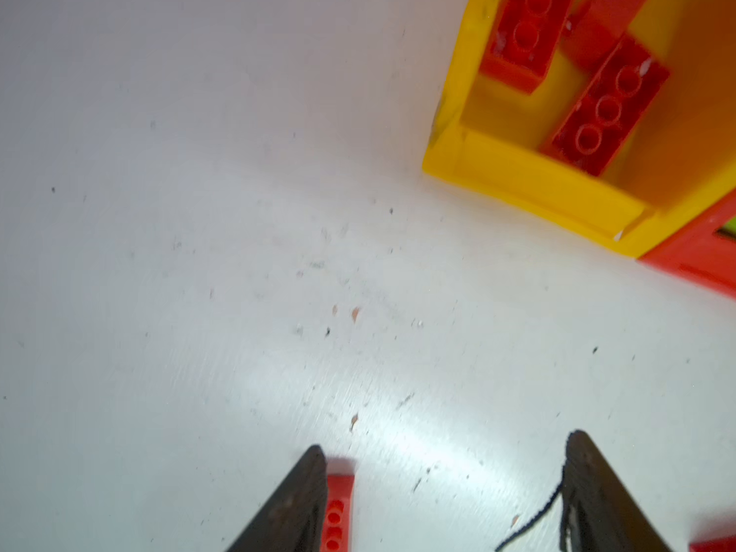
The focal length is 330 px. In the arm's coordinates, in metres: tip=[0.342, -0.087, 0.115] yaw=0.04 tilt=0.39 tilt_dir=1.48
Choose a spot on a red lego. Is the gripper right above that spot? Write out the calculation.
Red lego: at (590, 135)
Going straight down, the gripper lands at: (403, 351)
Gap right in the picture ≈ 0.097 m
Gap up in the picture ≈ 0.113 m
Picture right, in the arm's axes = (cos(yaw), sin(yaw)) = (cos(0.04), sin(0.04)) = (0.999, 0.040)
Picture up, in the arm's axes = (-sin(yaw), cos(yaw)) = (-0.040, 0.999)
Move = gap right × picture right + gap up × picture up = 0.097 × (0.999, 0.040) + 0.113 × (-0.040, 0.999) = (0.092, 0.117) m
Target = tip + move = (0.342, -0.087) + (0.092, 0.117) = (0.434, 0.030) m
Length of the move = √(0.092² + 0.117²) = 0.149 m
Lined up (within 0.02 m)? 0.149 ≥ 0.02, so no
